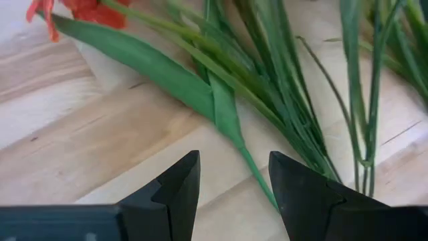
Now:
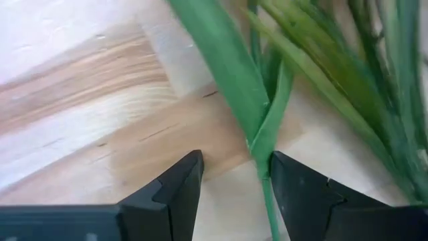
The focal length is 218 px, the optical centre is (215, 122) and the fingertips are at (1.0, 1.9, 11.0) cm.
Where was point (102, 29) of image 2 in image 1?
[23, 30]
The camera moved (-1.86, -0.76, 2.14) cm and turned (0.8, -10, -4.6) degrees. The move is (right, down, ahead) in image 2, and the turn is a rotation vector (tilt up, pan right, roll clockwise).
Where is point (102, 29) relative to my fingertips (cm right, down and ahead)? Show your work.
Match in image 1: (23, 30)
Lens distortion: small
With the camera's turn undone = (23, 30) rotated by (-0.8, 10, 4.6) degrees = (89, 32)
Shift in x = 89 - 102 = -13 px
Pixels from centre = 89 - 215 = -126 px
Depth = (focal length * move right - pixels from centre * move ahead) / shift = (218 * (-1.86) - (-126) * 2.14) / (-13) = (-405.48 - (-269.64)) / (-13) = -135.84 / (-13) = 10.4 cm
Right of the camera = (x - centre x) * depth / focal length = (102 - 215) * 10.4 / 218 = -5.4 cm
Down from the camera = (y - centre y) * depth / focal length = (29 - 122) * 10.4 / 218 = -4.4 cm
Offset = (right, down, depth) - fingertips = (-5.4, -4.4, 10.4) - (1.0, 1.9, 11.0) = (-6.4, -6.3, -0.6) cm
Between the fingers? no
